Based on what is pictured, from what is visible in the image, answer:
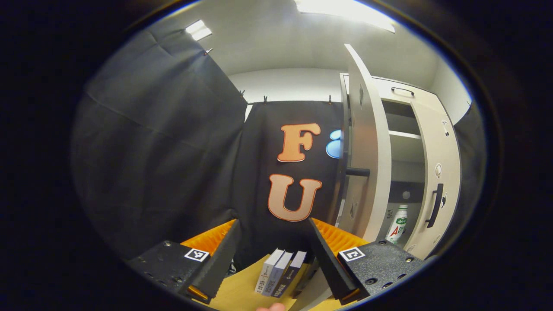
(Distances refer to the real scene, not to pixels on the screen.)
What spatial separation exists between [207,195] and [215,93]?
62.2cm

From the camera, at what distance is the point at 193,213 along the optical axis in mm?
539

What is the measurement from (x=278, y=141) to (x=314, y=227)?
0.819 meters

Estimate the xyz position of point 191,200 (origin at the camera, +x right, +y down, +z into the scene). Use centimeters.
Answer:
(-39.4, 22.3, 53.2)

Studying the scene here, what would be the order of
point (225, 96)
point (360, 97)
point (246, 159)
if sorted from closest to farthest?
1. point (360, 97)
2. point (225, 96)
3. point (246, 159)

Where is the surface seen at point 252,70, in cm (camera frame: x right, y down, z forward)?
(-33.5, -143.0, 157.3)

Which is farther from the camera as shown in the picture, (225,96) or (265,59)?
(265,59)

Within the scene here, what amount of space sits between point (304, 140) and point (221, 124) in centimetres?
51.8

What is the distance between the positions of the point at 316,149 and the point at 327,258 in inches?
30.87

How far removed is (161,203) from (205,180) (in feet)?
0.916

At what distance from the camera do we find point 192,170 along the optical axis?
54.7 centimetres

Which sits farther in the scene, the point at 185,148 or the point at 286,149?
the point at 286,149

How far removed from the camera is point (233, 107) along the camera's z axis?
82.3 centimetres

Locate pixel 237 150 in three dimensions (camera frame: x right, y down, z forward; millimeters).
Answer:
(-251, -64, 892)

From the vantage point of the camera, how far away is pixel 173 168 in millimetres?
443

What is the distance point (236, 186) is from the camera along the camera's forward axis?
835 mm

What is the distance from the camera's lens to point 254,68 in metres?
1.532

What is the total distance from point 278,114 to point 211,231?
1.012 meters

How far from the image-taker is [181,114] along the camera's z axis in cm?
44.8

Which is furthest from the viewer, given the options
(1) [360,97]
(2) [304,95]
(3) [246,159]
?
(2) [304,95]

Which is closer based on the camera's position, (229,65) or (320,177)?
(320,177)

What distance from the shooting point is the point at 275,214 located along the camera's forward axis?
77.4cm

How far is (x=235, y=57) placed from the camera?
4.210 ft
